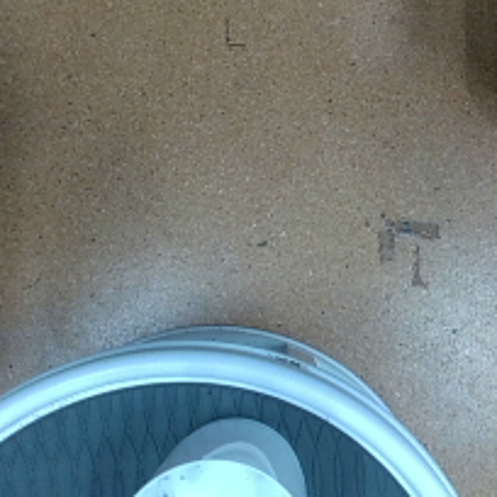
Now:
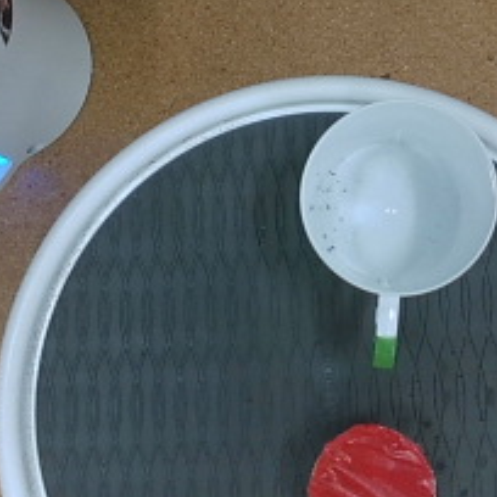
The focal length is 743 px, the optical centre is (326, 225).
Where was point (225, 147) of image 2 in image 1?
[59, 425]
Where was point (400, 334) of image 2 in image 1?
out of view
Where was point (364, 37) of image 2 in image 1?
[239, 204]
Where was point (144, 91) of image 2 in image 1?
[9, 265]
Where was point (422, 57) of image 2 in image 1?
[299, 223]
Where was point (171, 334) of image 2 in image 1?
out of view
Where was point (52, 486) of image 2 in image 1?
out of view
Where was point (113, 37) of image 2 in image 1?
out of view
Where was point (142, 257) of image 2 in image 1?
out of view
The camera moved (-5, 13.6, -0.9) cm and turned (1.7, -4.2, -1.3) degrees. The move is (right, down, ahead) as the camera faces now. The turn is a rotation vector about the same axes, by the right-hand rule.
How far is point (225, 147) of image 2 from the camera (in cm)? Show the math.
In image 1: (59, 425)
Lens distortion: small
Without the rotation = (59, 425) rotated by (-1.7, 4.2, 1.3) degrees = (113, 438)
Disparity in y = 438 - 147 = 291 px
Pixels from centre = 438 - 225 = 213 px
Depth = (focal length * move down - pixels from centre * move ahead) / disparity = (743 * 13.6 - 213 * (-0.9)) / 291 = (10104.8 - (-191.7)) / 291 = 10296.5 / 291 = 35.4 cm
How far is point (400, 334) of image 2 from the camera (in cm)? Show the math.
In image 1: out of view, so can't triangulate
Depth ~ 34.8 cm
